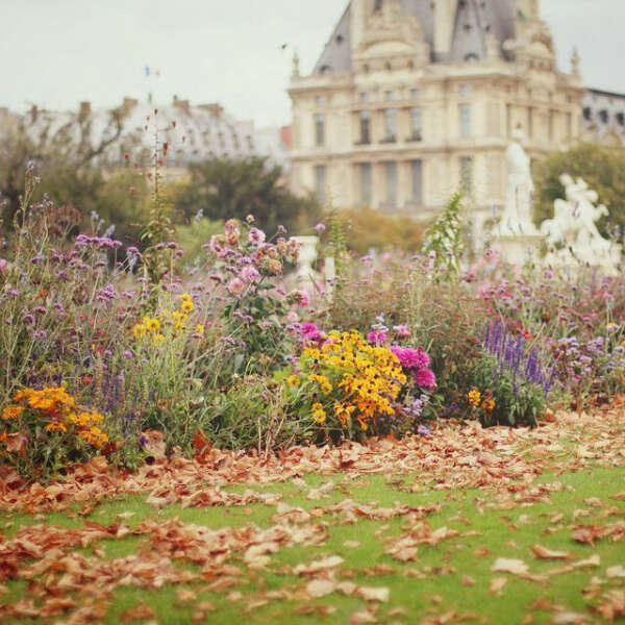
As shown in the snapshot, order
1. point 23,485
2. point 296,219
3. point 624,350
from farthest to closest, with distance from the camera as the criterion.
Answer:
point 296,219 → point 624,350 → point 23,485

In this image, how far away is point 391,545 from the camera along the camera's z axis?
6512 mm

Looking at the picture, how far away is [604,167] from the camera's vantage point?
218ft

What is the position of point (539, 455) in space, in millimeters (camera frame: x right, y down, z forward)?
(1531, 968, 8977)

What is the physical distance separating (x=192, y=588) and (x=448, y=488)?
2394mm

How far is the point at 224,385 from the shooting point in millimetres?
10055

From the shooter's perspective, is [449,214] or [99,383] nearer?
[99,383]

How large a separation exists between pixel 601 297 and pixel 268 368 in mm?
5166

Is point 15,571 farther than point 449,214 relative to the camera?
No

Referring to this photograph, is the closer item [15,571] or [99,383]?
[15,571]

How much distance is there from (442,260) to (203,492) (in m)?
6.82

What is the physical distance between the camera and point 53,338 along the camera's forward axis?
9086 mm

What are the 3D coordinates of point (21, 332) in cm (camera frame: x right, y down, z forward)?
(-200, 14, 914)

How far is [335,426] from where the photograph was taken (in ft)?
32.4

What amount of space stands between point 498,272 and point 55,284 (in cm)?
824

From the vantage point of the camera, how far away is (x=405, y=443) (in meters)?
9.88

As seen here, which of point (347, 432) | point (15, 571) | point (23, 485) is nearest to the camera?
point (15, 571)

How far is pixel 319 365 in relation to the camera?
10047 millimetres

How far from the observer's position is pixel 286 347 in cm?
1052

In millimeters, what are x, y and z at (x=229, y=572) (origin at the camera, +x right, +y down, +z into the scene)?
(-381, 1194, 6105)

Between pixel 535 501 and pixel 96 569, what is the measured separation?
101 inches

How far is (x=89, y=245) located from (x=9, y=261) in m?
0.62

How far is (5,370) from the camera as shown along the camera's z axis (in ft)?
29.1
